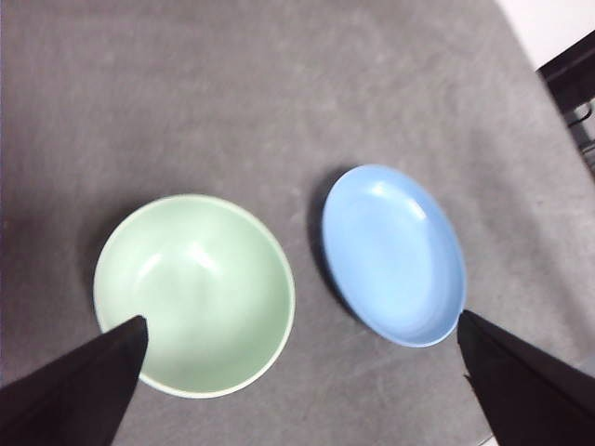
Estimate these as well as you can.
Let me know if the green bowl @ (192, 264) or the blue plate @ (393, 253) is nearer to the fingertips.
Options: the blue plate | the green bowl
the green bowl
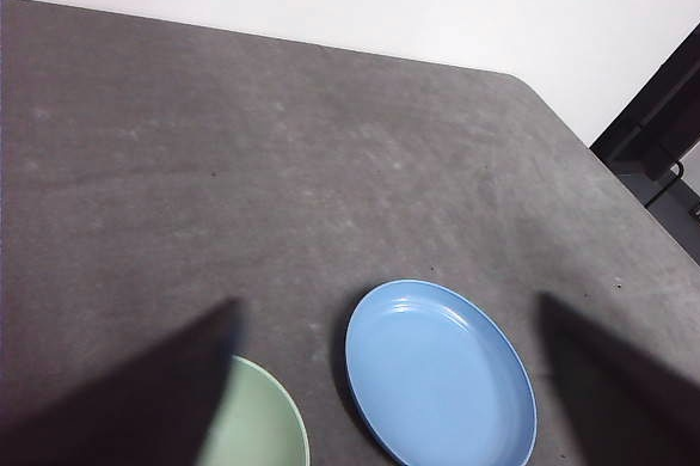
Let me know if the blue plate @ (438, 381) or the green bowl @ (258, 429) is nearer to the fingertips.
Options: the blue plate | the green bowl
the green bowl
